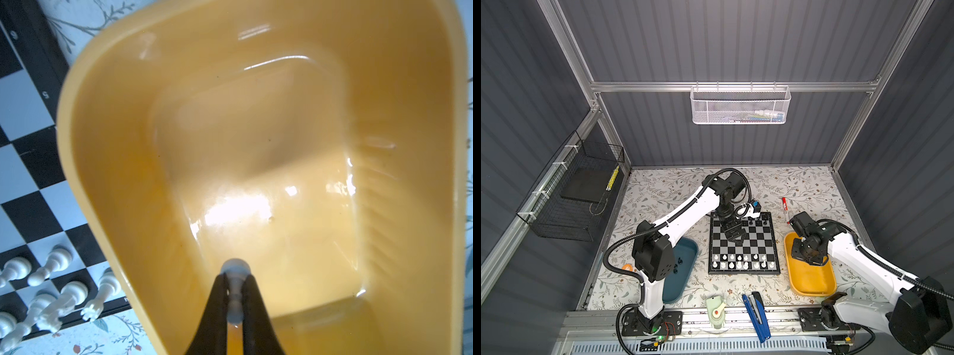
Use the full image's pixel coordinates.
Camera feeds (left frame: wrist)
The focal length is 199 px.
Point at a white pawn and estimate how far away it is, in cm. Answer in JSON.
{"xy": [236, 266], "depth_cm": 9.5}
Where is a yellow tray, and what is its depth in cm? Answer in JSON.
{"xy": [408, 184], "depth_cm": 11.1}
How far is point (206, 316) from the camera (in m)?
0.068
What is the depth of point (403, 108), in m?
0.100
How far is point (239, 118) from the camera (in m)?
0.139
